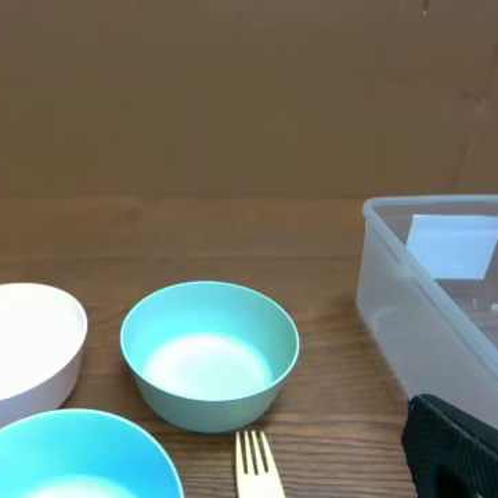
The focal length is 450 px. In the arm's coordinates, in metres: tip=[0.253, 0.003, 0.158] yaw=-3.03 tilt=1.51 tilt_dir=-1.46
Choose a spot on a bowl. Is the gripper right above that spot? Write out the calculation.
Bowl: pixel (209, 338)
Spot straight below the gripper: below the picture
Error right in the picture ≈ 0.019 m
Error up in the picture ≈ 0.209 m
Picture right, in the arm's axes = (cos(yaw), sin(yaw)) = (cos(-3.03), sin(-3.03)) = (-0.994, -0.111)
Picture up, in the arm's axes = (-sin(yaw), cos(yaw)) = (0.111, -0.994)
Move = error right * picture right + error up * picture up = 0.019 * (-0.994, -0.111) + 0.209 * (0.111, -0.994) = (0.004, -0.210) m
New position = tip + move = (0.253, 0.003) + (0.004, -0.210) = (0.257, -0.207) m
Length of the move = sqrt(0.004^2 + (-0.210)^2) = 0.210 m
Lined up (within 0.02 m)? 0.210 >= 0.02, so no
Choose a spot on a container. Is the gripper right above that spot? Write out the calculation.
Container: pixel (493, 298)
Spot straight below the gripper: below the picture
Error right in the picture ≈ 0.283 m
Error up in the picture ≈ 0.270 m
Picture right, in the arm's axes = (cos(yaw), sin(yaw)) = (cos(-3.03), sin(-3.03)) = (-0.994, -0.111)
Picture up, in the arm's axes = (-sin(yaw), cos(yaw)) = (0.111, -0.994)
Move = error right * picture right + error up * picture up = 0.283 * (-0.994, -0.111) + 0.270 * (0.111, -0.994) = (-0.251, -0.300) m
New position = tip + move = (0.253, 0.003) + (-0.251, -0.300) = (0.002, -0.297) m
Length of the move = sqrt((-0.251)^2 + (-0.300)^2) = 0.391 m
Lined up (within 0.02 m)? 0.391 >= 0.02, so no
